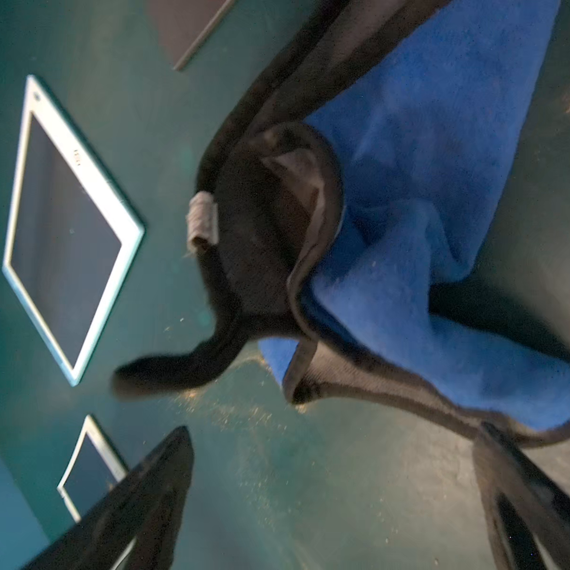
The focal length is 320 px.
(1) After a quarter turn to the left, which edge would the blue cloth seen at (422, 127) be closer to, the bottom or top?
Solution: top
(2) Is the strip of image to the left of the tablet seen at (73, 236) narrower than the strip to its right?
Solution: yes
